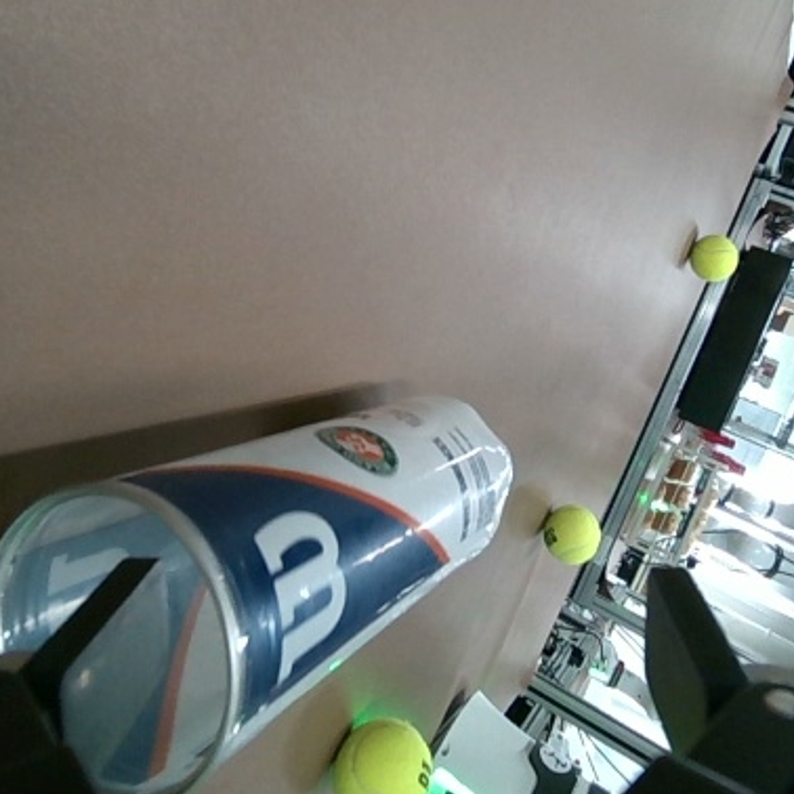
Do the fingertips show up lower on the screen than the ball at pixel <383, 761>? No
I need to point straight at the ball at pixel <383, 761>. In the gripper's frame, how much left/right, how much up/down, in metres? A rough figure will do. 0.04 metres to the left, 0.27 metres down
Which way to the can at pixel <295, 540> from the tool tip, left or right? Left
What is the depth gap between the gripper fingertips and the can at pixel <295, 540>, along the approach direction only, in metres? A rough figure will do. Around 0.05 metres
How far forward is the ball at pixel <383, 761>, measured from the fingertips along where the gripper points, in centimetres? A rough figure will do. Around 34 centimetres
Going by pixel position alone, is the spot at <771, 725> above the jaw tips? No
